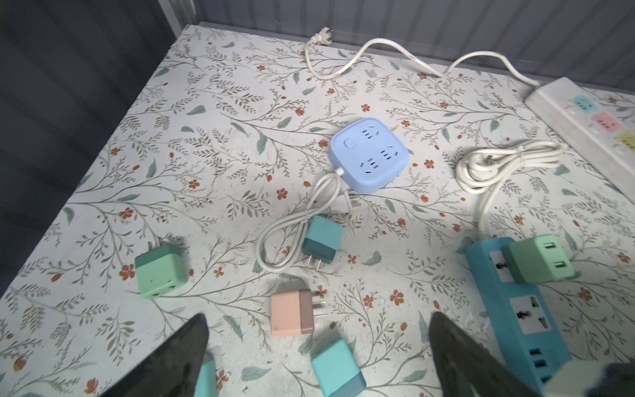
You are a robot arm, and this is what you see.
If the green adapter were stacked directly on top of the teal plug at (321, 239), which way would the green adapter have to shift sideways in the image: right or left? -> Left.
If you were moving the green adapter instead, would you move it right or left, as the camera sees it, to put it dead centre? -> Left.
Would turning the camera left swing it away from or toward the green plug at (160, 271)? -> Toward.
If only the gripper can be moved, which way, right or left, should it go in the camera image to line up with the green plug at (160, 271)? -> Left.
Turned upside down, would this picture show the blue socket cube at (369, 154) on the gripper's right? -> No.
